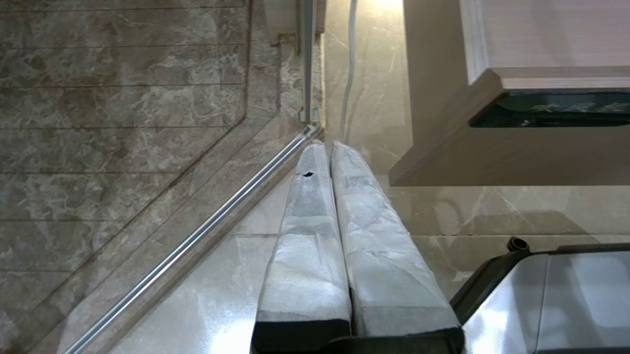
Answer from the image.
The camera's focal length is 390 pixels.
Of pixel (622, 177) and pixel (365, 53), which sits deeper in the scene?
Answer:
pixel (365, 53)
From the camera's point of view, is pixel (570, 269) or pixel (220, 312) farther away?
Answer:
pixel (220, 312)
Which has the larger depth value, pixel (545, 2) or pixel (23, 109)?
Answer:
pixel (23, 109)
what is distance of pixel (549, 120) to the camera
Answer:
approximately 9.1in
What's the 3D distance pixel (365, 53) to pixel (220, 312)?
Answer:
approximately 19.9in
